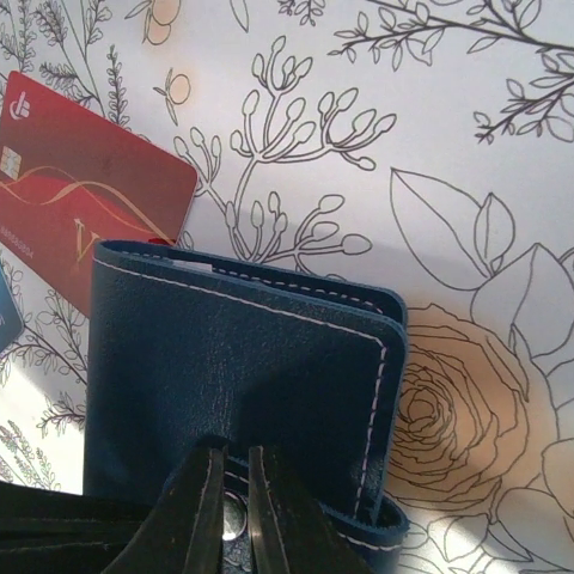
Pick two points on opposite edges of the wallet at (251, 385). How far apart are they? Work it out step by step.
Real size ≈ 4.7 cm
Endpoints: (229, 495), (275, 268)
Size in the image = √((275 - 229)² + (495 - 268)²) = 232 px
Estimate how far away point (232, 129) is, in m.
0.114
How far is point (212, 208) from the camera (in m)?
0.119
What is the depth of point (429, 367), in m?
0.094
